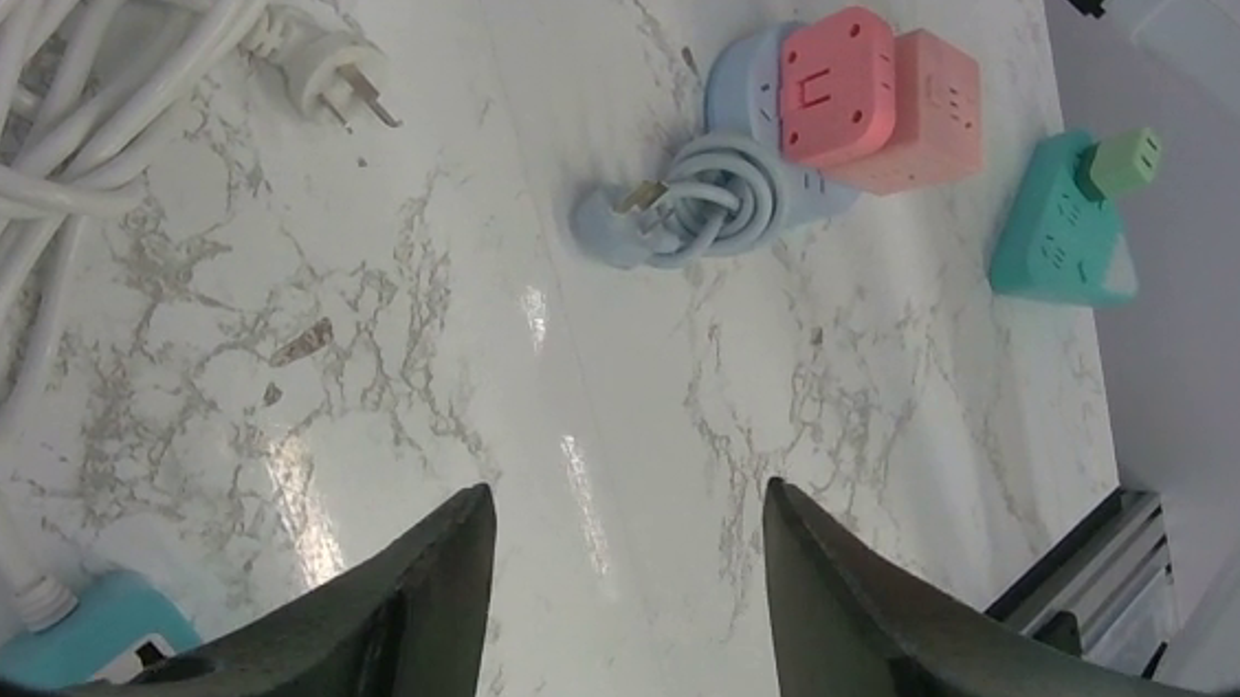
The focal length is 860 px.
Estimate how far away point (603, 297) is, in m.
0.390
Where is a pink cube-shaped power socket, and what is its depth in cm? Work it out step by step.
Position in the image: (838, 60)
Endpoints: (834, 14), (839, 166)
Size in the image = √((839 - 834)² + (166 - 14)²) = 152 px
Actual size ≈ 6.9 cm
Distance = focal length · actual size / size in the image = 860 · 6.9 / 152 = 39.0 cm
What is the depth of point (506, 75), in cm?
36.0
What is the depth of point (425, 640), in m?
0.103
